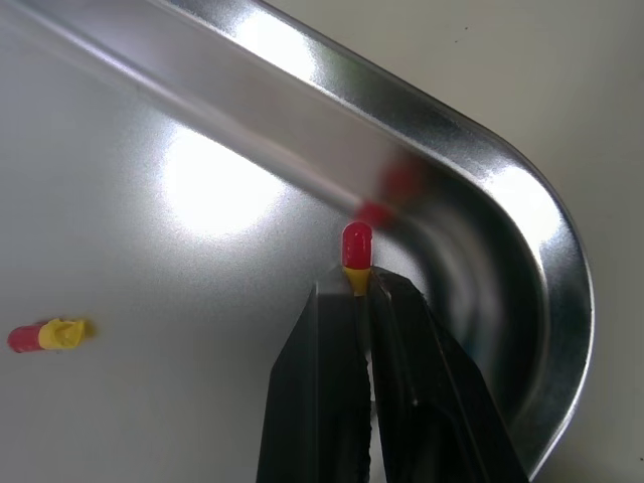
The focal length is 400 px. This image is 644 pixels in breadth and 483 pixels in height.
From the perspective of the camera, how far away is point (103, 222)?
0.111 metres

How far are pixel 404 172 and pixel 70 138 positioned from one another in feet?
0.304

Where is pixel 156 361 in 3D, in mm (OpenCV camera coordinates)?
(-48, 35, 113)

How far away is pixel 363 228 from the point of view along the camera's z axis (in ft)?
0.343

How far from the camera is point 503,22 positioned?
10.6 cm

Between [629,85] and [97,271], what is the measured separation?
15.6 cm

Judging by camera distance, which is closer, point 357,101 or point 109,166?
point 357,101

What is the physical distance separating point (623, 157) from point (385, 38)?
7.2cm

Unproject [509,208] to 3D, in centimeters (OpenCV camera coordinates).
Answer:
(4.0, -0.7, 8.5)

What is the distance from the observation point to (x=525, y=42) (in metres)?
0.106

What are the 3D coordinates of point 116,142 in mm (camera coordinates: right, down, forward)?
(-58, -28, 110)

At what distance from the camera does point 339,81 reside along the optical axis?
3.34 inches

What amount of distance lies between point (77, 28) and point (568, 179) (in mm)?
140

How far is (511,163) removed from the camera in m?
0.084

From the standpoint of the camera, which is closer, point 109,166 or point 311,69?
point 311,69

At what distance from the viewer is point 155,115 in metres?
0.109

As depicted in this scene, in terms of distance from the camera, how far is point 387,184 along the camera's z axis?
0.328ft

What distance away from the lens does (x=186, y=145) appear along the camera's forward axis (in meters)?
0.109

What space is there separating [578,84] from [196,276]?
117mm

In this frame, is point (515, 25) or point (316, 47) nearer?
point (316, 47)

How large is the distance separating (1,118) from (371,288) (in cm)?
11.4
